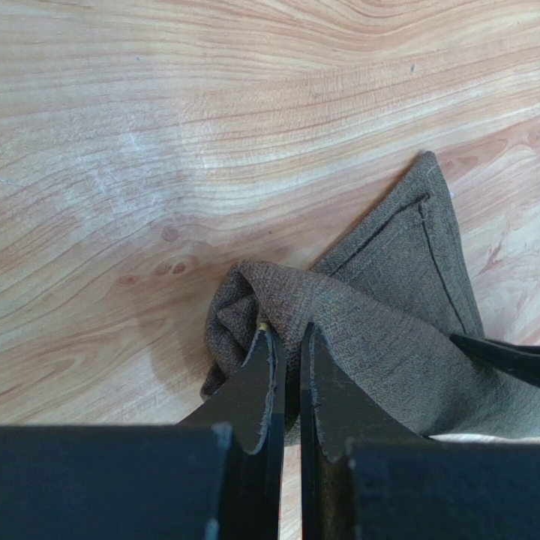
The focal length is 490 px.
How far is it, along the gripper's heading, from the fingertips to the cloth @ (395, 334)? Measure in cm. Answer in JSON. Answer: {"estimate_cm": 2.1}
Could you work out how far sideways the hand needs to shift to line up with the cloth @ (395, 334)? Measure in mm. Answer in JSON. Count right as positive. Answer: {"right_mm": 38}
